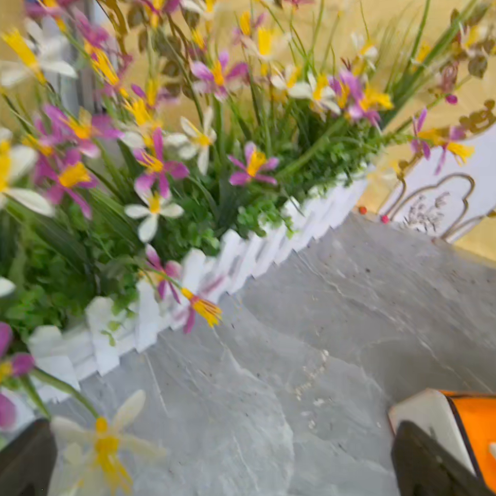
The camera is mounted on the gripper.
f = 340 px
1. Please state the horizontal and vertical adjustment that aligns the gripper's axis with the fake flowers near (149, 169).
39 mm left and 35 mm up
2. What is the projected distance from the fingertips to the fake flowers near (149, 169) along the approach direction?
133 mm
